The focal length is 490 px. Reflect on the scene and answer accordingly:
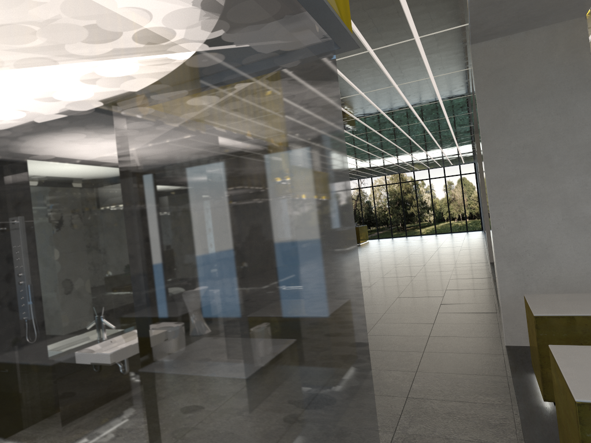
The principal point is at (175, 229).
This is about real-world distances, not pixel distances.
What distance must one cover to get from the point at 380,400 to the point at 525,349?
3.50 meters

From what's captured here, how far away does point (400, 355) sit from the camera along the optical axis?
8807mm

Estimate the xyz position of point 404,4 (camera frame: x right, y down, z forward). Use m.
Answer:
(3.80, -3.71, 8.16)

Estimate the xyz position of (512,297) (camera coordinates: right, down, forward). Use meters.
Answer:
(5.88, 1.20, 8.62)

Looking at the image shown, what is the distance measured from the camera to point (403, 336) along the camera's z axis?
10.0 meters

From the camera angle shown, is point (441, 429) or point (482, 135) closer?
point (441, 429)

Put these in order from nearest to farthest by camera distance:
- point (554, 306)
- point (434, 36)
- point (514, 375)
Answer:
point (554, 306) → point (514, 375) → point (434, 36)

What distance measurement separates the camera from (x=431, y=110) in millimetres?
17156

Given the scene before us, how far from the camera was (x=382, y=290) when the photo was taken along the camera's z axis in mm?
16201

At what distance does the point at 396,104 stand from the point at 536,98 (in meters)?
7.47

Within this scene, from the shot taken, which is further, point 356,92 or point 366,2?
point 356,92

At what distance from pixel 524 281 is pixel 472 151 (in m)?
28.4

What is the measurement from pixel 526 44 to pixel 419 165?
33545 mm

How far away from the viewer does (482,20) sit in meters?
7.62

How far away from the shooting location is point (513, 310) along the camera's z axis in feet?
28.3

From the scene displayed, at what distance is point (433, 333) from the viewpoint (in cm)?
1008

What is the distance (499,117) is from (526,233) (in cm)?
206

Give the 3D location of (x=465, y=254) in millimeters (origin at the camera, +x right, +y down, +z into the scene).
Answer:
(14564, 1263, 24775)

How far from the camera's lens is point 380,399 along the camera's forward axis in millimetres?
6829

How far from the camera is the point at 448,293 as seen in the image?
14.3m

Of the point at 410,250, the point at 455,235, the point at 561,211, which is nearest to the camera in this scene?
the point at 561,211

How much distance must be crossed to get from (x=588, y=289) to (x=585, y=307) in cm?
269

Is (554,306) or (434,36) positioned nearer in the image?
(554,306)
